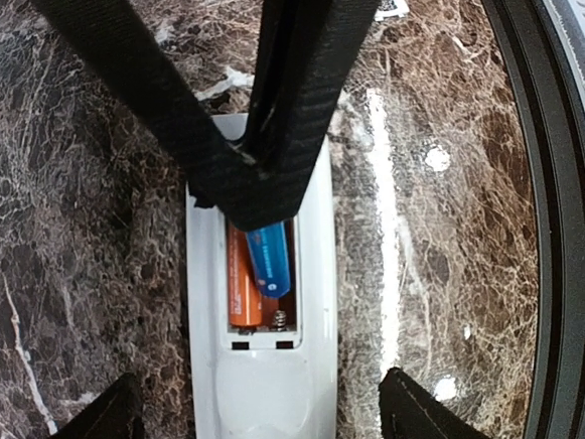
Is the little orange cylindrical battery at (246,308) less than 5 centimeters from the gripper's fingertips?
Yes
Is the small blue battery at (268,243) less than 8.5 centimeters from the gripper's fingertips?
Yes
